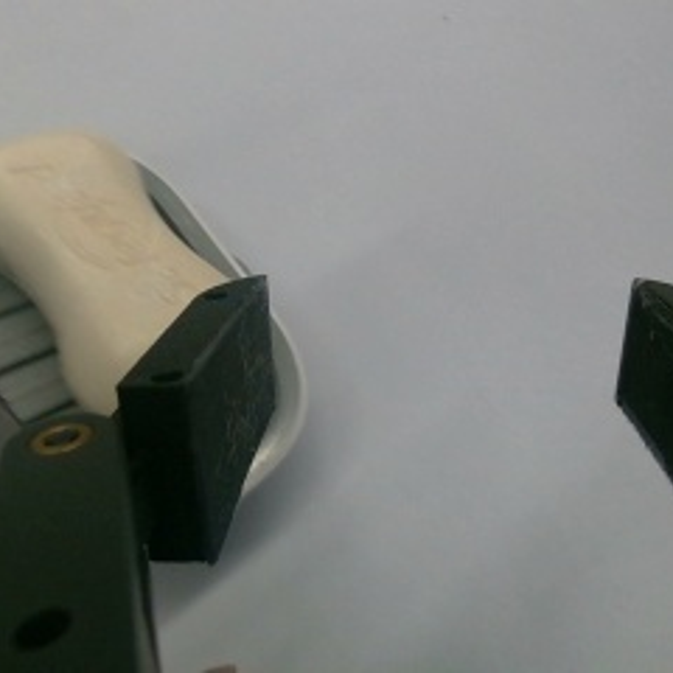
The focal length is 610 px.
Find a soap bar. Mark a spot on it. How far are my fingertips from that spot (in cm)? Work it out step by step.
Where the fingertips would meet: at (436, 310), depth ≈ 10.8 cm
Soap bar: at (43, 203), depth ≈ 15.2 cm
Ahead = object depth − fingertip depth = 15.2 − 10.8 = 4.4 cm
Right of the fingertips ≈ -9.7 cm
Down from the fingertips ≈ -2.9 cm
Total distance = √(ahead² + right² + down²) = √(4.4² + (-9.7)² + (-2.9)²) = 11.0 cm
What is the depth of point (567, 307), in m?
0.237
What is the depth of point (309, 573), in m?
0.183
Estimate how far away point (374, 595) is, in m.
0.184
